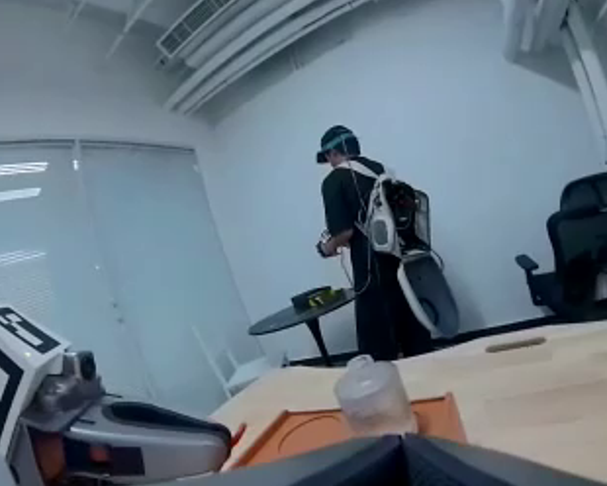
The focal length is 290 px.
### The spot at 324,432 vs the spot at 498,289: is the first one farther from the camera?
no

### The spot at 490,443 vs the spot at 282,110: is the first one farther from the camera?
no

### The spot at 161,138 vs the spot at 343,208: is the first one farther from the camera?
yes

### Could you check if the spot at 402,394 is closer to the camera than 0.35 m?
yes

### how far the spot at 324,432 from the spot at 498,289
The real-world distance between the spot at 324,432 and the spot at 498,289 is approximately 1.94 m.

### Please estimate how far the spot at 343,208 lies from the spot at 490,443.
Measured point to point, the spot at 343,208 and the spot at 490,443 are 1.24 m apart.

